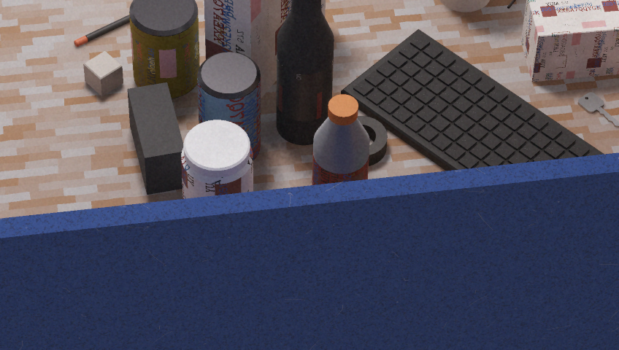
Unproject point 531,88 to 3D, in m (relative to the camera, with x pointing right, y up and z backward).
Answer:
(0.248, 0.096, -2.426)

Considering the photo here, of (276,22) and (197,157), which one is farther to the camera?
(276,22)

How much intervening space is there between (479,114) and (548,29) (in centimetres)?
12.1

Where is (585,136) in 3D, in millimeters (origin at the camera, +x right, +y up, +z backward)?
(303, 42, -2382)

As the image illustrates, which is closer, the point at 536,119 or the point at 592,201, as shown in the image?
the point at 592,201

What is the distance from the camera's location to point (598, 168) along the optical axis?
178.8 centimetres

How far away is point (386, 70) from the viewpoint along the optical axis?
2416 mm

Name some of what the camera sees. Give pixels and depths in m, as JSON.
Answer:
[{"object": "block", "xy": [156, 137], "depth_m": 2.290}, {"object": "key", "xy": [596, 106], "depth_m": 2.405}]

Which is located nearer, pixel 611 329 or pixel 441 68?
pixel 611 329

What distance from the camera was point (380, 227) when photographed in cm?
179.6

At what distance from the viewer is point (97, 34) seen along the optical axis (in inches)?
96.74

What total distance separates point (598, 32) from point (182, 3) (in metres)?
0.456

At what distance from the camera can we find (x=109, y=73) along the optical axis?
2.389 m

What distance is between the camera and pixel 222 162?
219.6cm

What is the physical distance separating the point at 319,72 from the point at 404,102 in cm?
14.6

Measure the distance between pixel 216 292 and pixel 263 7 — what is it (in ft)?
1.789

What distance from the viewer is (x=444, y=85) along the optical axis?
94.62 inches

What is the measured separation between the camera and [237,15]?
7.522 ft
